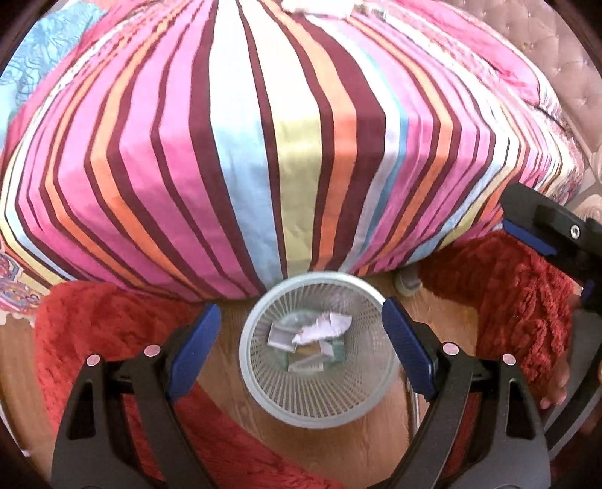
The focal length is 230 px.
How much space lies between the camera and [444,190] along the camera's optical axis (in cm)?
21.2

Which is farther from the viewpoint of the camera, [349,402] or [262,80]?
[349,402]

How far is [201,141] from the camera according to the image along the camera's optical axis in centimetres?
12.3

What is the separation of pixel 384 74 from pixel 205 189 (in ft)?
0.561

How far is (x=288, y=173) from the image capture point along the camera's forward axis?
0.510ft

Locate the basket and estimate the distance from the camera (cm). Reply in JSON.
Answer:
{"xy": [320, 410], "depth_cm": 31.1}

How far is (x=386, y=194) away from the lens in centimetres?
19.9

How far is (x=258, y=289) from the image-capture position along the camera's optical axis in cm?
34.7

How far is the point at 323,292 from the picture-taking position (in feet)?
1.379

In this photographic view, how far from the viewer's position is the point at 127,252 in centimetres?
17.8

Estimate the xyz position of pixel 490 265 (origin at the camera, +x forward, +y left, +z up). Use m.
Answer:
(0.253, -0.277, -0.030)

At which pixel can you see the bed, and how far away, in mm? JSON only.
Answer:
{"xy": [245, 151], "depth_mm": 134}

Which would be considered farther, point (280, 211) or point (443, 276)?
point (443, 276)

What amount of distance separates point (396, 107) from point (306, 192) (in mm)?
98

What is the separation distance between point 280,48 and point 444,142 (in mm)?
159

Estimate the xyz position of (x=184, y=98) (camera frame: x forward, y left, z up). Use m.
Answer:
(0.120, 0.079, 0.100)

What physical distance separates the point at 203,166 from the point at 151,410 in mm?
135

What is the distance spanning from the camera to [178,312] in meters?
0.315

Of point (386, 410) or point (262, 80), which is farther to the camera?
point (386, 410)
